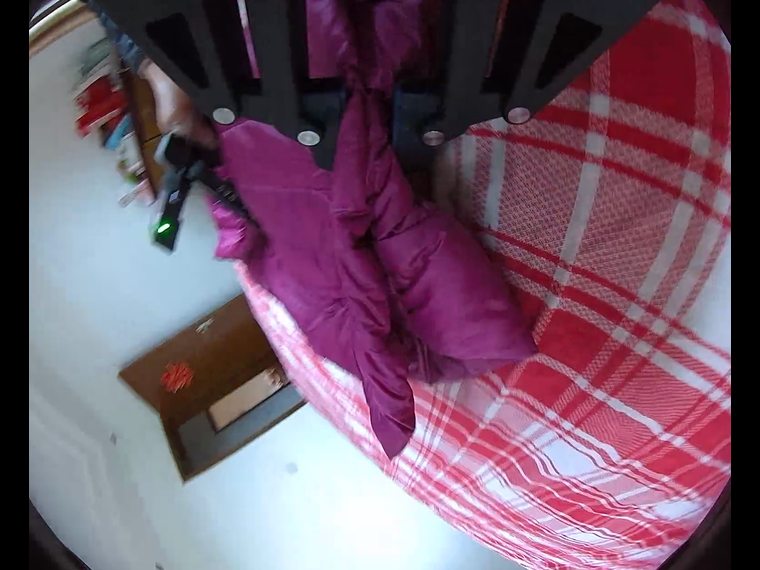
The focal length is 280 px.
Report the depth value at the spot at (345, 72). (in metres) 0.070
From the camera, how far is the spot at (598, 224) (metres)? 0.072
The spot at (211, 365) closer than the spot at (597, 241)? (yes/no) no
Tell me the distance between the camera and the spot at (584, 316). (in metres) 0.091
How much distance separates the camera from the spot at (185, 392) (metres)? 2.092
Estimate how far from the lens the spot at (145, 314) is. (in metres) 1.651
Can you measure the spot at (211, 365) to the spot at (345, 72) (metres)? 2.805
